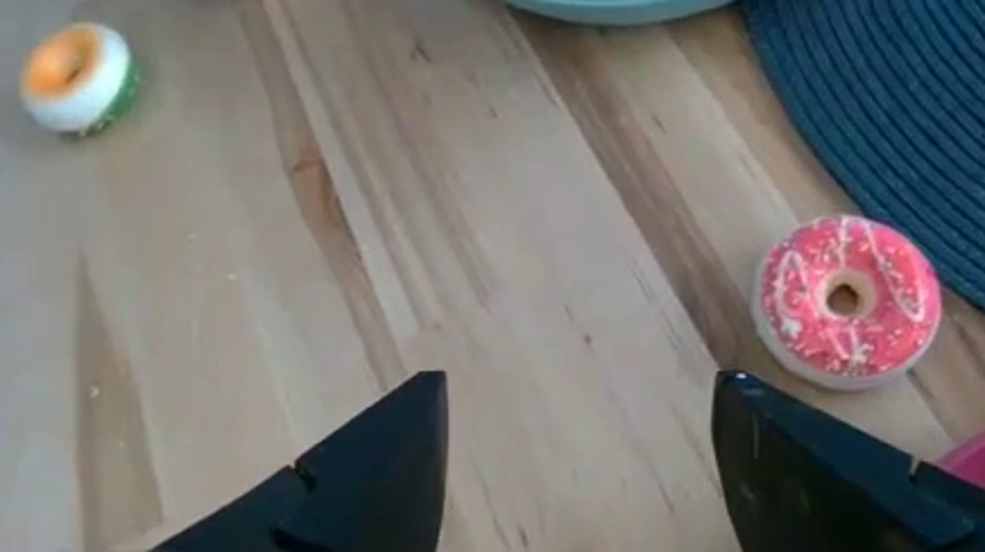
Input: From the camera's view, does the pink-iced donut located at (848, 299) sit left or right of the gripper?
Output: Right
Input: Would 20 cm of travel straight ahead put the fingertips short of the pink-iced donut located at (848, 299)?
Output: No
